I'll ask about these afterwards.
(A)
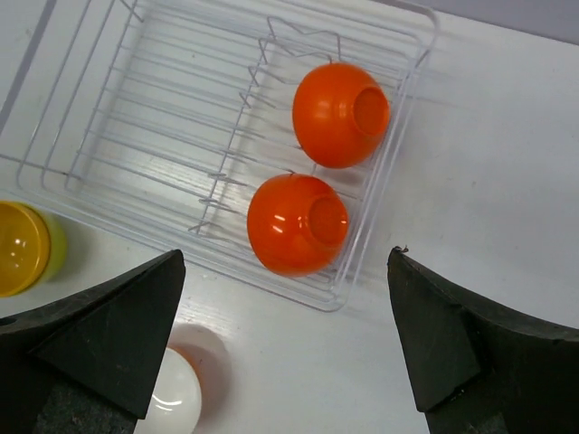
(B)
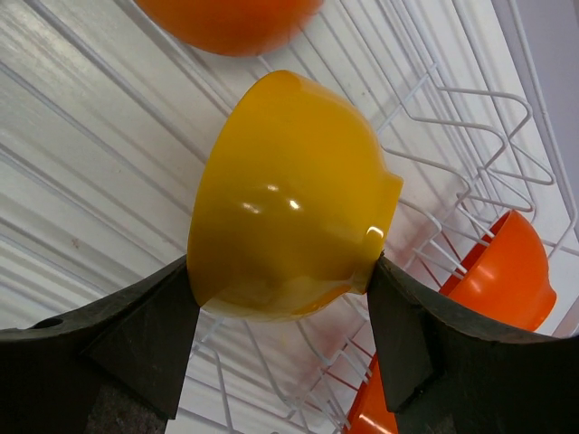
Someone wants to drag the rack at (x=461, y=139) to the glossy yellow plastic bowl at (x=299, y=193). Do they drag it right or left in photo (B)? Left
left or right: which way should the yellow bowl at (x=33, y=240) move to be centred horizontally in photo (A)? Right
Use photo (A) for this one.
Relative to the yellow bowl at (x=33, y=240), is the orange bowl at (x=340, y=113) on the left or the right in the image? Right
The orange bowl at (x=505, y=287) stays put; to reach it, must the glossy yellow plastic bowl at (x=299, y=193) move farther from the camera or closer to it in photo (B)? Farther
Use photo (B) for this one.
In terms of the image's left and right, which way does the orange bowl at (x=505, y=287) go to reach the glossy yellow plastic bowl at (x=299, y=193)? Left
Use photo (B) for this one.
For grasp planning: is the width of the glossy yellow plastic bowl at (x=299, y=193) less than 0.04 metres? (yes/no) No
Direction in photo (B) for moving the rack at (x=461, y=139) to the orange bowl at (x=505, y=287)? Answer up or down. Down
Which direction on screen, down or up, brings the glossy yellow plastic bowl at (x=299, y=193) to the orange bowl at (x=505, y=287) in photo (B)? Down
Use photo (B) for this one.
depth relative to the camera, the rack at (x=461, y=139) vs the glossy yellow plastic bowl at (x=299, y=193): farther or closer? Farther
